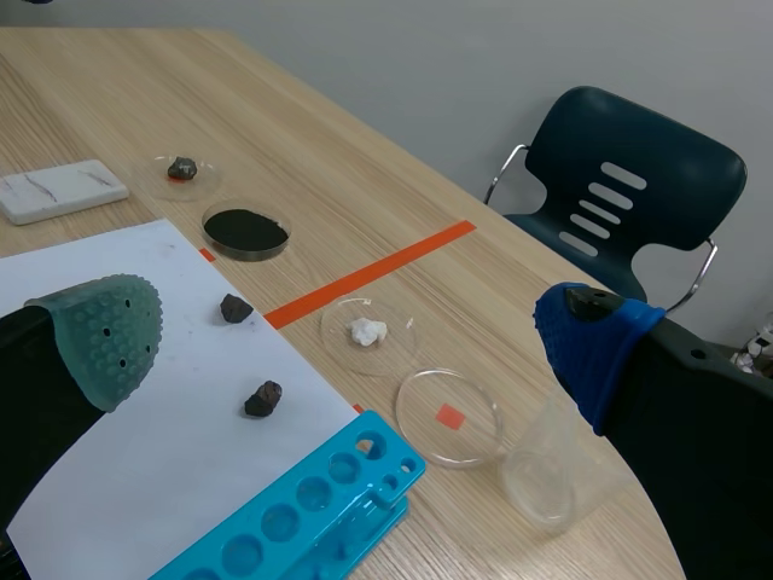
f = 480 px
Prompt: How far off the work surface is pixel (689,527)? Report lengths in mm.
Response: 255 mm

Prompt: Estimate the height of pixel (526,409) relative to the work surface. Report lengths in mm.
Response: 0 mm

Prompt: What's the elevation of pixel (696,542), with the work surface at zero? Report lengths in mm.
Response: 255 mm

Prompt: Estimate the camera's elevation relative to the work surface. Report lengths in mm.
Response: 320 mm

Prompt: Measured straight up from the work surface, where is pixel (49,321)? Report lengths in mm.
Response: 251 mm

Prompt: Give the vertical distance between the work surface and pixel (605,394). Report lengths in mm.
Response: 256 mm

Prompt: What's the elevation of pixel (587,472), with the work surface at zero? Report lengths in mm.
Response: 83 mm

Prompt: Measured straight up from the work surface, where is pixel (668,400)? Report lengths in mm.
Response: 268 mm

